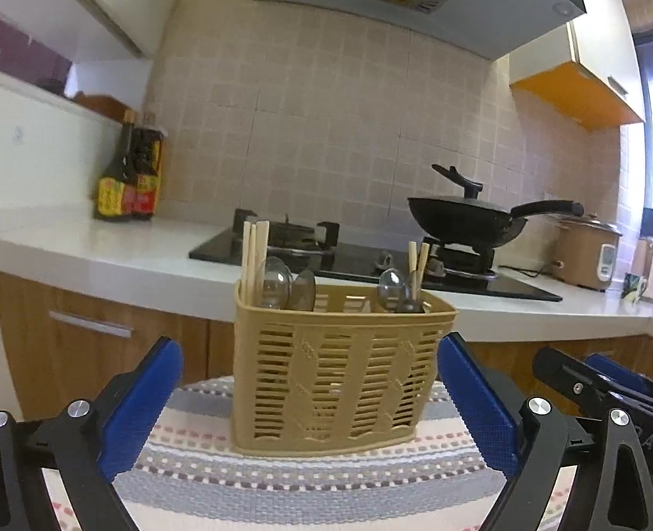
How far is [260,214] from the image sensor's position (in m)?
0.935

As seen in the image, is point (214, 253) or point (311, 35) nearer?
point (214, 253)

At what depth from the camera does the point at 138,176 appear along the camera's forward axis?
69.3 cm

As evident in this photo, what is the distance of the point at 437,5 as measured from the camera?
72.1cm

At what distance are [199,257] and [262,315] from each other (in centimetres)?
27.0

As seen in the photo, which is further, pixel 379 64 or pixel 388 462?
pixel 379 64

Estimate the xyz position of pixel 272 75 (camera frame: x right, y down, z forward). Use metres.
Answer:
(-0.158, -0.568, 0.853)

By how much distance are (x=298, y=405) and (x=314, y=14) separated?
107.9 centimetres

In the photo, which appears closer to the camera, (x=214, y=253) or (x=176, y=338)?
(x=176, y=338)

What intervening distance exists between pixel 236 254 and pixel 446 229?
460 mm

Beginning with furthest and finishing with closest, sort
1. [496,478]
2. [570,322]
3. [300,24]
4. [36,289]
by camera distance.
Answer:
1. [300,24]
2. [570,322]
3. [36,289]
4. [496,478]

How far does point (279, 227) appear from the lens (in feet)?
2.195

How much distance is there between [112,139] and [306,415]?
0.797 meters

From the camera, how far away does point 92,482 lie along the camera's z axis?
0.042m

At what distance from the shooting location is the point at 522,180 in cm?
104.7

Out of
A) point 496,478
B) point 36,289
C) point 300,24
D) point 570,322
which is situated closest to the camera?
point 496,478

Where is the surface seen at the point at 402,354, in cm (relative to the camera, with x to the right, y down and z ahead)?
(6.3, 7.3, 25.8)

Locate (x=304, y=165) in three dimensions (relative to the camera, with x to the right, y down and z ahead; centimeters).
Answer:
(-6.3, -29.2, 92.6)

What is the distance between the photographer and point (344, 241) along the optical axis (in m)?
0.988

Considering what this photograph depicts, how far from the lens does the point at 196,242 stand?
1.906 feet

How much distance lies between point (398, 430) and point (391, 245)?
0.770m

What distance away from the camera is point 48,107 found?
15.23 inches

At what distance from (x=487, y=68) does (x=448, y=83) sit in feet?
0.683
